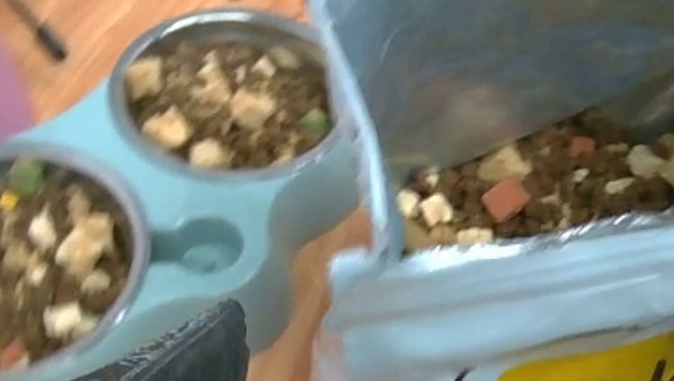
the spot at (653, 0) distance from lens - 21.7 centimeters
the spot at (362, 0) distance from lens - 18.7 centimeters
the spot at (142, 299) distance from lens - 37.6 centimeters
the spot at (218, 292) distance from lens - 38.0 centimeters
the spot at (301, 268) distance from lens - 44.8 centimeters
